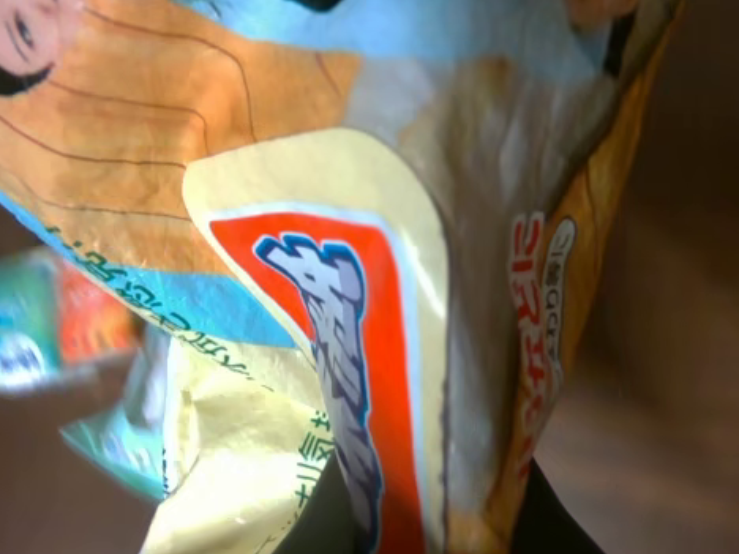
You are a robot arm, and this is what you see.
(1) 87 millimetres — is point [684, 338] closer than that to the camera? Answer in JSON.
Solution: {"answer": false}
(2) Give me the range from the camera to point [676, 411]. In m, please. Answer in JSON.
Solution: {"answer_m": 0.206}
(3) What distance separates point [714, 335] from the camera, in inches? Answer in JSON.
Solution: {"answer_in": 8.0}
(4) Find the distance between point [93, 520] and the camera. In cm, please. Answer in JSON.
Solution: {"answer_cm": 30.4}
